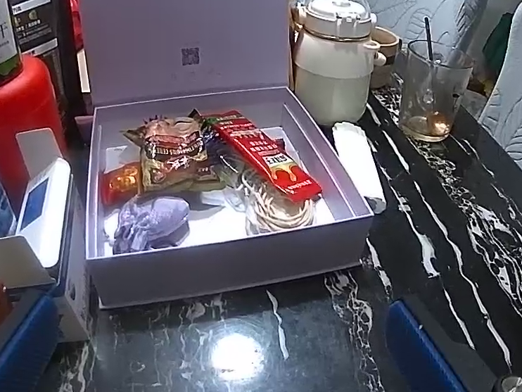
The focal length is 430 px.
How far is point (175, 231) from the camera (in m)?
0.375
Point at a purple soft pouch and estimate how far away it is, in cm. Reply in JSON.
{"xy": [149, 223], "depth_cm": 35.1}
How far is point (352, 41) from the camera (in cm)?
44.2
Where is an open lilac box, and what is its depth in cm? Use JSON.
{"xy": [219, 269], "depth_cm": 31.6}
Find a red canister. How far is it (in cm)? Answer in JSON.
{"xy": [12, 114], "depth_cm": 30.1}
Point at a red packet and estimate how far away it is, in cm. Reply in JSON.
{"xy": [269, 160], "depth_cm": 39.9}
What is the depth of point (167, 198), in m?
0.371
